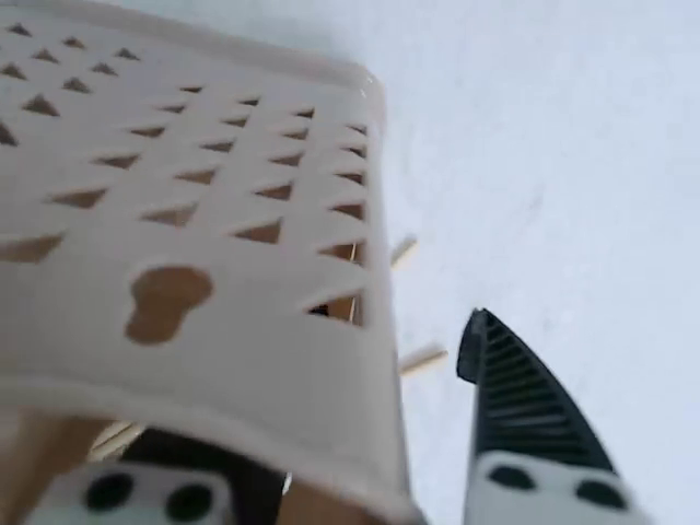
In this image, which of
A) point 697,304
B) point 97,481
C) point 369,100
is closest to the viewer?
point 97,481

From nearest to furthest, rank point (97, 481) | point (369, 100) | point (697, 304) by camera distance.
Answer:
point (97, 481)
point (369, 100)
point (697, 304)

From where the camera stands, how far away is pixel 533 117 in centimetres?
23.1

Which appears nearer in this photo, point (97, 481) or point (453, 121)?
point (97, 481)

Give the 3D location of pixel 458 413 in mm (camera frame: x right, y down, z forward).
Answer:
(60, 83, 258)

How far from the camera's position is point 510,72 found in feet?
0.742

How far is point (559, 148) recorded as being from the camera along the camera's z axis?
9.23 inches

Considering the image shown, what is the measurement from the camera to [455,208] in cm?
23.5

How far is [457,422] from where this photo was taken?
26.0cm

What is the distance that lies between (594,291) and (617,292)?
12 mm

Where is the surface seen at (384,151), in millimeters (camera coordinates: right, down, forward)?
(19, -47, 227)

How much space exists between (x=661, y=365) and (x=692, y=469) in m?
0.073

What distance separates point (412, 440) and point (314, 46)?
7.71 inches

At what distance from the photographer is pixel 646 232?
0.243 m

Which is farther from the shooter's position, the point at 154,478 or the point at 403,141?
the point at 403,141

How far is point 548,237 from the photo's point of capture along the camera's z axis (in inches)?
9.49

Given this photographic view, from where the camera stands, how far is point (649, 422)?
0.274m

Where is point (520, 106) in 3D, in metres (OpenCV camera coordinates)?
(0.081, -0.068, 0.230)

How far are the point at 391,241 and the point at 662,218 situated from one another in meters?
0.133

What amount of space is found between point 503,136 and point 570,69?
41 millimetres

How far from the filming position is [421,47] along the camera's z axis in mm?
220

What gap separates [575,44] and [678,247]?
11.2 cm
